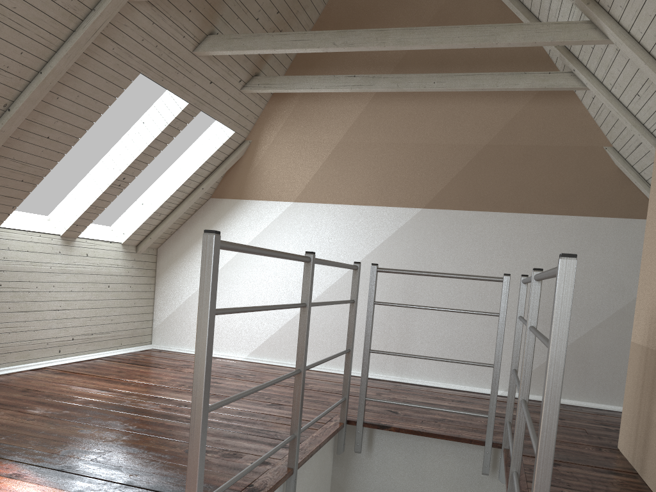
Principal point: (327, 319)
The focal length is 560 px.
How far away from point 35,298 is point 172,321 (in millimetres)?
1337

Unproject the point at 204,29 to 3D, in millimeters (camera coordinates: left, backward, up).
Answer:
(648, -2943, 1515)

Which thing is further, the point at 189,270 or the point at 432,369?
the point at 189,270

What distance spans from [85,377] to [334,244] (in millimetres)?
2002

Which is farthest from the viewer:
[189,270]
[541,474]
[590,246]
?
[189,270]

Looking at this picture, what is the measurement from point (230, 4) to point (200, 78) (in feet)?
1.55

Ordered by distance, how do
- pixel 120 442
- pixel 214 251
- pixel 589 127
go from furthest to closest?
1. pixel 589 127
2. pixel 120 442
3. pixel 214 251

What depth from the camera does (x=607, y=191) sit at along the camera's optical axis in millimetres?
3686

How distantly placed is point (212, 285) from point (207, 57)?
90.4 inches

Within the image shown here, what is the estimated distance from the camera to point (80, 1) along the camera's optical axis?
2353mm

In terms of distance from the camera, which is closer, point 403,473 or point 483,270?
point 403,473

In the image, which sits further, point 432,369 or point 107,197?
point 432,369

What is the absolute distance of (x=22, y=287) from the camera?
3.44 metres

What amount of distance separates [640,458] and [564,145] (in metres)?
2.05

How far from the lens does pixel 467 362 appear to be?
2770 millimetres

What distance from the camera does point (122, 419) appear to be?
8.55ft

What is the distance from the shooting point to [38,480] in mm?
1830

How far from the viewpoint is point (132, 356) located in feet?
14.2

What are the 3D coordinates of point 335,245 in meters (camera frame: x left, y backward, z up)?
(-0.06, -4.33, 0.57)

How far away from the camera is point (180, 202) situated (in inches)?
171

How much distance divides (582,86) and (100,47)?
247 cm

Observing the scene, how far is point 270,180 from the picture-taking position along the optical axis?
4.34 metres

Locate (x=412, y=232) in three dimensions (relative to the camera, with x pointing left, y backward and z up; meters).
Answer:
(-0.62, -4.16, 0.64)
